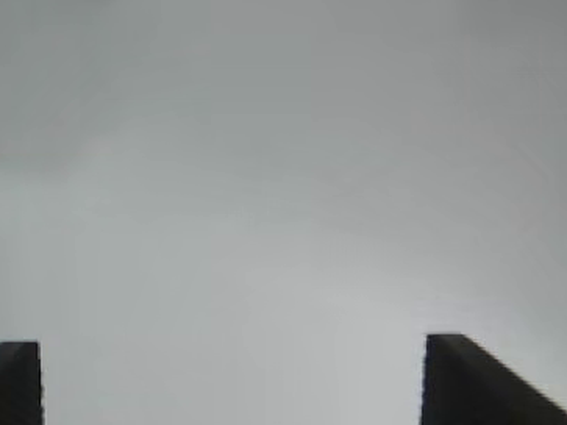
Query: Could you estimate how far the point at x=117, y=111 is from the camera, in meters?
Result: Maybe 0.271 meters.
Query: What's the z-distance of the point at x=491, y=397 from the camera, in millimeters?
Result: The point at x=491, y=397 sits about 99 millimeters away.
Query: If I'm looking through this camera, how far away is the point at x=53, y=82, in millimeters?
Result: Roughly 268 millimeters from the viewpoint.
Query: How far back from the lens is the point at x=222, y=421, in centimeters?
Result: That's 29.0 centimeters.
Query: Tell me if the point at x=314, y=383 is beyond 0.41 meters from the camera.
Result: No
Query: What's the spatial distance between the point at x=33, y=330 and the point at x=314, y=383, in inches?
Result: My estimate is 4.0 inches.
